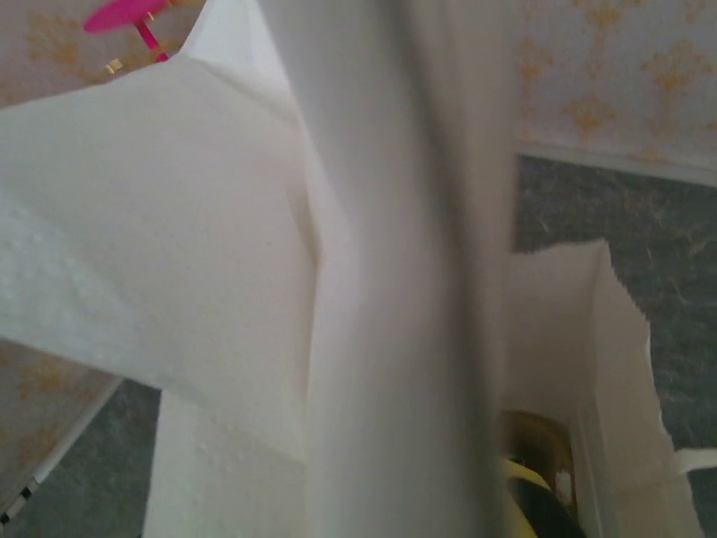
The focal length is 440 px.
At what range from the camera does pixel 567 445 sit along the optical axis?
316 mm

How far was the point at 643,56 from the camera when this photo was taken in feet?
1.40

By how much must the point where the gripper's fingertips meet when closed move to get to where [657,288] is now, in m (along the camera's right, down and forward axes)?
(0.274, -0.014, 0.311)

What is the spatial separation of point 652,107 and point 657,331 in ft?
0.80

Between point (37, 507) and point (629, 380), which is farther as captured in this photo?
point (37, 507)

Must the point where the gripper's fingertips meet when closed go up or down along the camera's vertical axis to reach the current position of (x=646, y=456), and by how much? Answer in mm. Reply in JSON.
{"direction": "down", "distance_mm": 20}

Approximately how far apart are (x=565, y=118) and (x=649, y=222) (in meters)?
0.16

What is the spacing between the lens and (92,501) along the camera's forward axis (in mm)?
447

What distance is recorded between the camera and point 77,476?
1.537ft

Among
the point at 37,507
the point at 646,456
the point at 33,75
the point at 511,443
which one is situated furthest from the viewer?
the point at 37,507

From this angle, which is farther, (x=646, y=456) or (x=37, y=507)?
(x=37, y=507)

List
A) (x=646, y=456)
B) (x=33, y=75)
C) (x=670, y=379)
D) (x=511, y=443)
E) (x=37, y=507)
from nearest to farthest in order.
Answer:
(x=646, y=456), (x=511, y=443), (x=670, y=379), (x=33, y=75), (x=37, y=507)

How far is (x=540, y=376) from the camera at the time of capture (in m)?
0.26

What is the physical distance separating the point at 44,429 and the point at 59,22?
1.544 ft

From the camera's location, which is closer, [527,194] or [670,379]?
[670,379]

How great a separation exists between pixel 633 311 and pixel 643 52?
0.41 m

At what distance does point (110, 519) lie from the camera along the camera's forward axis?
43.0cm

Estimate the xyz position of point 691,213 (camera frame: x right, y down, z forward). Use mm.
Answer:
(331, -52, 437)

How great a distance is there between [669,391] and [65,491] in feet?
1.95

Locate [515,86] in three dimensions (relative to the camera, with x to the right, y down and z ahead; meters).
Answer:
(0.184, -0.215, 0.524)

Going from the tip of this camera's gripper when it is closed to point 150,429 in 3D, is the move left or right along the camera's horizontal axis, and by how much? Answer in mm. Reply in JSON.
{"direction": "left", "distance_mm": 232}

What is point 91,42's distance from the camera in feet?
1.51

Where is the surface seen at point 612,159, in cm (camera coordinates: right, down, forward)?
(29.7, -12.6, 51.8)

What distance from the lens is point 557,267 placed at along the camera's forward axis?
0.511ft

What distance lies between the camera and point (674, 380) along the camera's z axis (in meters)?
0.36

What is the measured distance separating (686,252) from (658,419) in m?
0.38

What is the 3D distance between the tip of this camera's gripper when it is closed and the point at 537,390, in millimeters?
231
